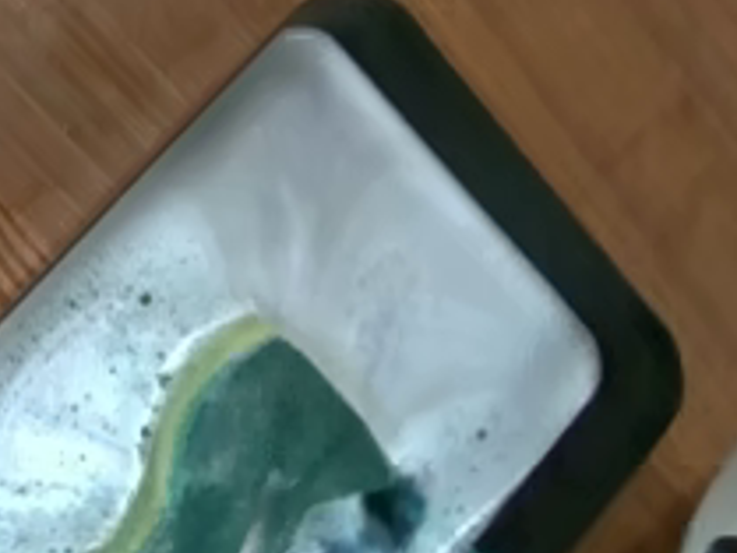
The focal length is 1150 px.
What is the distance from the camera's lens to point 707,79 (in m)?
0.455

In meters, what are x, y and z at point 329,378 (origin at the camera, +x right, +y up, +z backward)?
(-0.014, -0.033, -0.387)

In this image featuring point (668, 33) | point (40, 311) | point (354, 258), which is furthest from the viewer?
point (668, 33)

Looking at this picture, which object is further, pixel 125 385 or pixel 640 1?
pixel 640 1

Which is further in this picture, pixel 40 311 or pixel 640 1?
pixel 640 1

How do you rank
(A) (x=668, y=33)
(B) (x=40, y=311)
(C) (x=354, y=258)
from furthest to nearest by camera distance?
1. (A) (x=668, y=33)
2. (C) (x=354, y=258)
3. (B) (x=40, y=311)

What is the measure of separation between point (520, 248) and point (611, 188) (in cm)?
4.5

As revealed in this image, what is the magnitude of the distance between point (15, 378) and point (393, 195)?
14.0 cm

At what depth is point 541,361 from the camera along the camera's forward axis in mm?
426

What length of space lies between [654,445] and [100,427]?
0.209m

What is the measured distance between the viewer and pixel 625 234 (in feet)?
1.449

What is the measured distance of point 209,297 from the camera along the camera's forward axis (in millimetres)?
365

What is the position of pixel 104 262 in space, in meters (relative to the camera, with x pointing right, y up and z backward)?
(-0.082, 0.004, -0.348)

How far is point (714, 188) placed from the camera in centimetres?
45.9

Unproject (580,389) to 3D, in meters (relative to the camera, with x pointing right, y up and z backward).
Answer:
(0.072, -0.039, -0.434)

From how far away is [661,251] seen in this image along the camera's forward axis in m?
0.449

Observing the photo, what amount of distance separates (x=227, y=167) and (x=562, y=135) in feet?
0.420

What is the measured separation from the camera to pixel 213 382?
0.367 m

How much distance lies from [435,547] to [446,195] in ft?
0.394

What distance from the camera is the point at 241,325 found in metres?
0.371

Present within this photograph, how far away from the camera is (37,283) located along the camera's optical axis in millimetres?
338

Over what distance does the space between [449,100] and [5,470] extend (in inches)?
7.58
